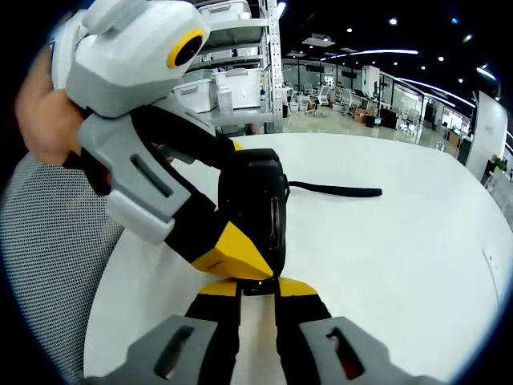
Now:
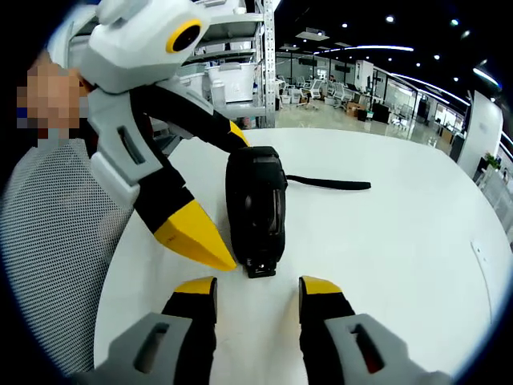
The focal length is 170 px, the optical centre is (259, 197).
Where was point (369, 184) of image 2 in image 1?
[380, 191]
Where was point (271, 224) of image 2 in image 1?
[268, 238]
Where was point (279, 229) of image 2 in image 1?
[278, 243]
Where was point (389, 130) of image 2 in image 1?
[397, 135]
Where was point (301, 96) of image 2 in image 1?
[309, 103]
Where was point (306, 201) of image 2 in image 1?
[312, 209]
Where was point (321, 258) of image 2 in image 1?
[326, 270]
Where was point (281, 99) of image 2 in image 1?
[290, 107]
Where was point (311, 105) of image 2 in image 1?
[319, 112]
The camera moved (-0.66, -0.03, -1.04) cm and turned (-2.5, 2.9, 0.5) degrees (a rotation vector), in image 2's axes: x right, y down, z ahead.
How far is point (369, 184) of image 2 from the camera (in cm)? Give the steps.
In image 1: (380, 191)
Lens distortion: too large to triangulate
Depth by eye ≈ 21.7 cm
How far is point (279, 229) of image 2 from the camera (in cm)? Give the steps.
In image 1: (278, 243)
Lens distortion: small
With the camera's turn undone = (278, 243) rotated by (2.5, -2.9, -0.5) degrees = (270, 235)
Parallax in x = 270 - 279 = -9 px, too small to triangulate
Depth by eye ≈ 11.9 cm
